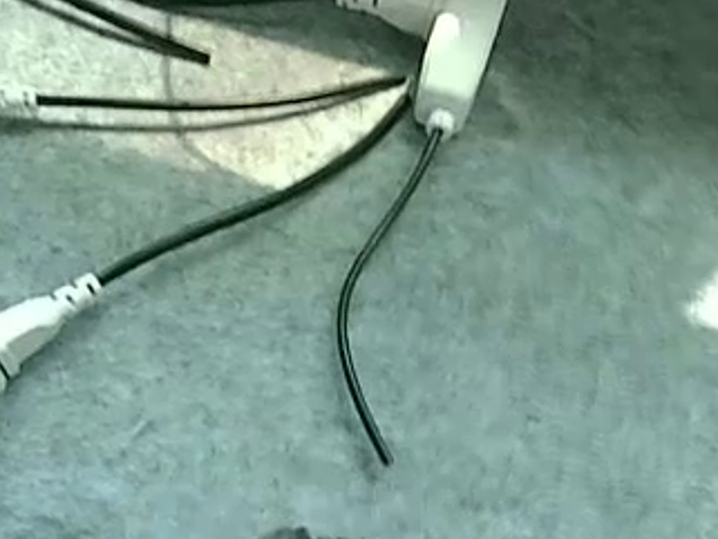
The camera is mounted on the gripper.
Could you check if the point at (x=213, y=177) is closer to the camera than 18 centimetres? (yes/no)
no
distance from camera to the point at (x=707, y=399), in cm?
33.1 centimetres
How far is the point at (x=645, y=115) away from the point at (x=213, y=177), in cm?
15.9 centimetres
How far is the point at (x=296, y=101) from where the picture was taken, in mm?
360 millimetres
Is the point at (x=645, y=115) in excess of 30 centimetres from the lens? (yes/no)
yes
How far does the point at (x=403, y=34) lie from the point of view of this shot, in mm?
381 millimetres
